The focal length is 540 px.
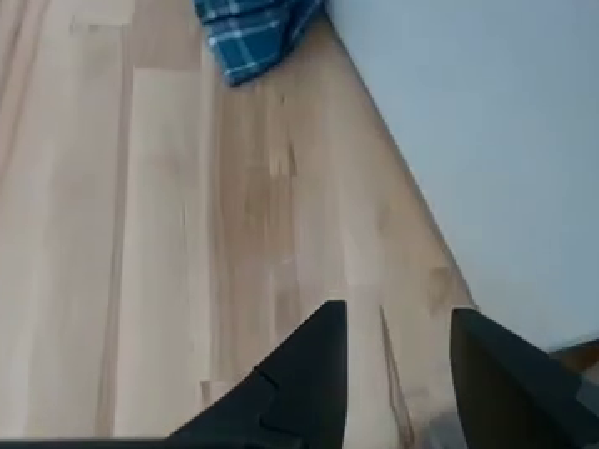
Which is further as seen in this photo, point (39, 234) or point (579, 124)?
point (39, 234)

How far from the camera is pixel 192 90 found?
0.378 meters

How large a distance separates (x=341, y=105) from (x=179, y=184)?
0.125 meters

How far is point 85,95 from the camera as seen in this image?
1.207ft

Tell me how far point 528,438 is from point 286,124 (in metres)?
0.324

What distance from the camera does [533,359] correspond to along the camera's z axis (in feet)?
0.252

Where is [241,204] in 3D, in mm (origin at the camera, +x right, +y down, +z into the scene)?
(-36, -13, 348)

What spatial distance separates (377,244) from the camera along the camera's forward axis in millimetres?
346

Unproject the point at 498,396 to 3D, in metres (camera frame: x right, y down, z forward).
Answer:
(0.029, 0.025, 0.076)

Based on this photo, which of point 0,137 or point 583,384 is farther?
point 0,137

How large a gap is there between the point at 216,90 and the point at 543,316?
0.255 metres

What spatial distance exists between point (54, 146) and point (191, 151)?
8.2 cm

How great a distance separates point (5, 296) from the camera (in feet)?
1.027

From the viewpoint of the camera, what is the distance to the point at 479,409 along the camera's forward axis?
8.4 cm

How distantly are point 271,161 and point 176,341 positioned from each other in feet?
0.425

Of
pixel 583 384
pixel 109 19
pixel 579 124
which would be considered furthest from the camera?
pixel 109 19

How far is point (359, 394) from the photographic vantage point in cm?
30.9

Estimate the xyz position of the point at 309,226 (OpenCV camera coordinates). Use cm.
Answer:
(0.7, 0.1, 34.6)

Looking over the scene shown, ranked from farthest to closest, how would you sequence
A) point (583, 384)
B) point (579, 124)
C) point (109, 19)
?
point (109, 19)
point (579, 124)
point (583, 384)

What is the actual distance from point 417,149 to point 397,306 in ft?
0.329

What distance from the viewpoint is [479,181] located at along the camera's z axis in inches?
11.22

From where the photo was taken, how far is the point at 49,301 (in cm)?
31.4

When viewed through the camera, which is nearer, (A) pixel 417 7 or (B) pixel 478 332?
(B) pixel 478 332
